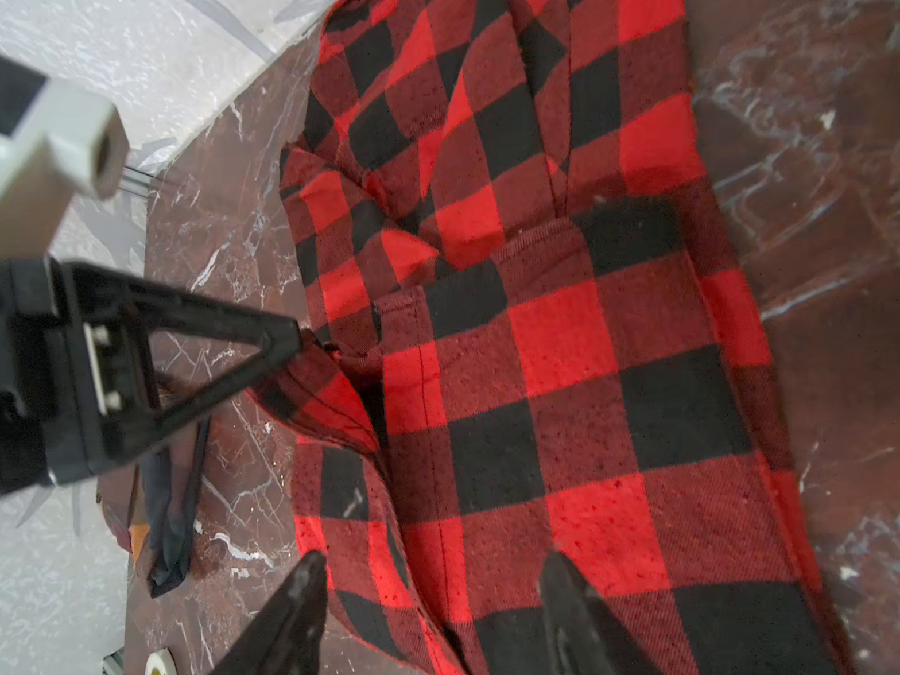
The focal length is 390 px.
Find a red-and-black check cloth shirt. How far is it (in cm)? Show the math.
Position in the image: (529, 403)
Opposite edges: (282, 421), (754, 303)
Apparent size = √((754 − 282)² + (421 − 303)²) = 487 px
Real size ≈ 21.5 cm
Distance from the camera = focal length × real size ÷ apparent size = 390 × 21.5 ÷ 487 = 17.2 cm
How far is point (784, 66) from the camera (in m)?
0.16
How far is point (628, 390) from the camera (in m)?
0.17
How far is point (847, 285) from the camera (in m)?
0.14
